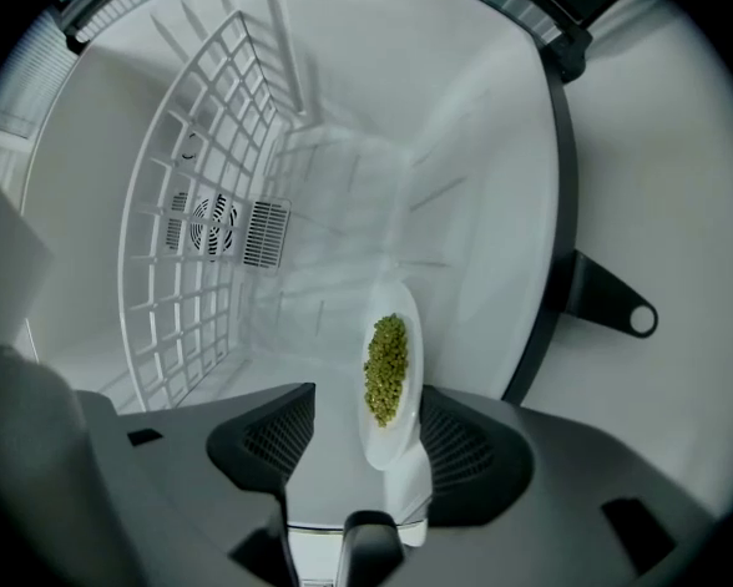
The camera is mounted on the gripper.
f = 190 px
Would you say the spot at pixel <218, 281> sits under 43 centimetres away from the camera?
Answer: Yep
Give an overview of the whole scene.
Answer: A wide-angle view looks into a white interior with a white grid-like rack and vents. At the bottom, two dark gripper fingers are on either side of a small white dish of little round green pieces.
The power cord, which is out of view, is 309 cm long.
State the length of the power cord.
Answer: The power cord is 309 cm long.
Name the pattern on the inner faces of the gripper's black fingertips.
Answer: A crosshatched grid
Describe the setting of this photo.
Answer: The photo looks into a white, box-like appliance or container interior with vents at the back.
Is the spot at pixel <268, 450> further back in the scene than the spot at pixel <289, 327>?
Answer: Nope
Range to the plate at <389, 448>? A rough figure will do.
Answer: 11 centimetres
